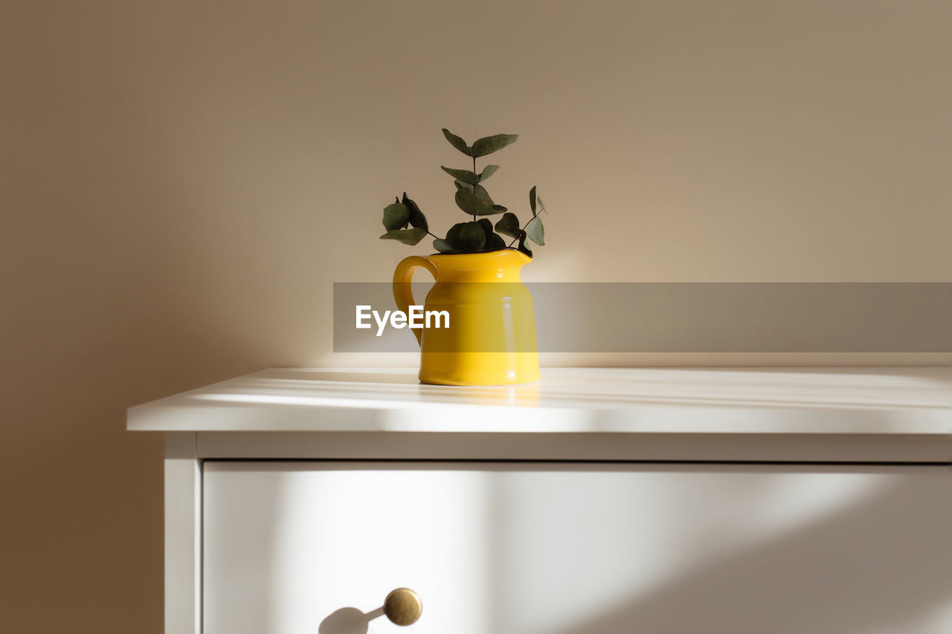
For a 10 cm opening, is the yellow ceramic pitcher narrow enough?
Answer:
no
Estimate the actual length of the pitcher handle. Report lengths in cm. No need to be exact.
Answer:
approx. 9 cm
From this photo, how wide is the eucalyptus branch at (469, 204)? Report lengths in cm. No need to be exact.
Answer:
approx. 15 cm
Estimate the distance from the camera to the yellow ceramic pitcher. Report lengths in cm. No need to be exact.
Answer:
approx. 80 cm
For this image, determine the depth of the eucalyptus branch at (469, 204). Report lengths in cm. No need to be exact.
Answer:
approx. 79 cm
